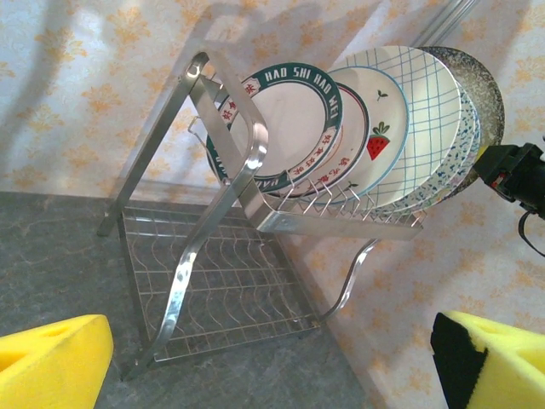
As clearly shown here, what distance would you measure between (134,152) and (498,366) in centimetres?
65.1

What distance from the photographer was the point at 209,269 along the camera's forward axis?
2.174 ft

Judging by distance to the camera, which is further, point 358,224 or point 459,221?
point 459,221

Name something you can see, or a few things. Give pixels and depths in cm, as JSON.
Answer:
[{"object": "blue checked plate", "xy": [425, 103], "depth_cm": 43.9}, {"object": "dark speckled plate", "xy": [484, 85], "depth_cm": 49.6}, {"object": "strawberry plate", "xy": [379, 127], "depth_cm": 43.8}]

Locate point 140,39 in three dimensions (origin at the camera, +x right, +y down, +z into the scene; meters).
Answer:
(-0.184, -0.239, 0.480)

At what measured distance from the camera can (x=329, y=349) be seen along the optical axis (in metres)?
0.76

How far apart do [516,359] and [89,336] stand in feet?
0.31

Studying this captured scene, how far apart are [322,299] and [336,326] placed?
7.8 centimetres

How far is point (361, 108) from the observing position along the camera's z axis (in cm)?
41.8

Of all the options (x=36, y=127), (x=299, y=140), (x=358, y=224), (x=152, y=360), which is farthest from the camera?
(x=36, y=127)

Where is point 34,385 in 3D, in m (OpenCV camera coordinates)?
(-0.047, 0.036, 0.066)

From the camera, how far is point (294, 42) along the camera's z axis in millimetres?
599

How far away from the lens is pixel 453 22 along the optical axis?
691 mm

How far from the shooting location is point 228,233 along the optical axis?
2.514ft

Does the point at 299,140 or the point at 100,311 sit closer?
the point at 299,140

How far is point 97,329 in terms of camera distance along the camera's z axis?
0.287 feet

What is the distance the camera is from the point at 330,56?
662 millimetres

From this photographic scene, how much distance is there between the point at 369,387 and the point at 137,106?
2.612 feet
